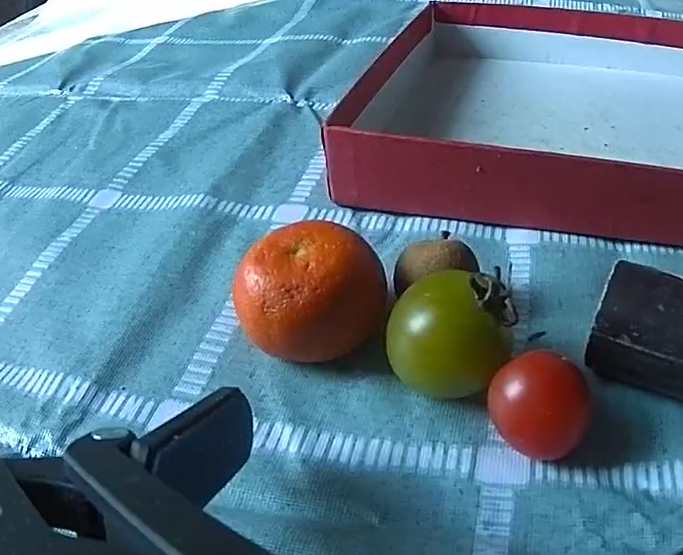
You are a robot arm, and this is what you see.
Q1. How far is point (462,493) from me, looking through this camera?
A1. 155 millimetres.

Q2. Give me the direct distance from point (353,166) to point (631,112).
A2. 160 millimetres.

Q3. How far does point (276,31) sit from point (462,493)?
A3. 373 millimetres.

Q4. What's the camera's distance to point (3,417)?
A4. 184 millimetres.

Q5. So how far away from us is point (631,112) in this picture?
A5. 310 millimetres.

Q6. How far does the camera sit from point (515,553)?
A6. 140 millimetres.

